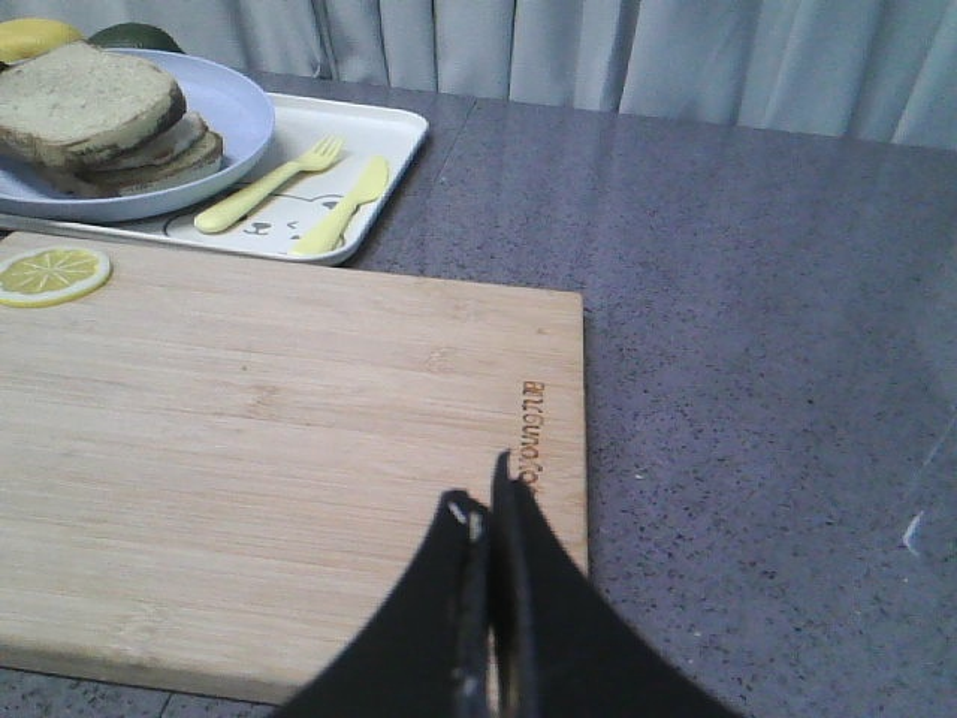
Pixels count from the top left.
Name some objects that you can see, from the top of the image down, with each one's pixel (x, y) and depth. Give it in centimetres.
1. green avocado: [124, 35], 59.7 cm
2. yellow lemon: [20, 38], 59.4 cm
3. light blue plate: [231, 103], 59.4 cm
4. bread slice: [72, 106], 45.6 cm
5. white tray: [395, 133], 61.8 cm
6. bread slice: [169, 144], 48.1 cm
7. yellow plastic fork: [325, 153], 56.4 cm
8. bread slice: [204, 157], 49.0 cm
9. yellow plastic knife: [373, 181], 53.0 cm
10. lemon slice: [48, 275], 38.3 cm
11. wooden cutting board: [216, 470], 28.8 cm

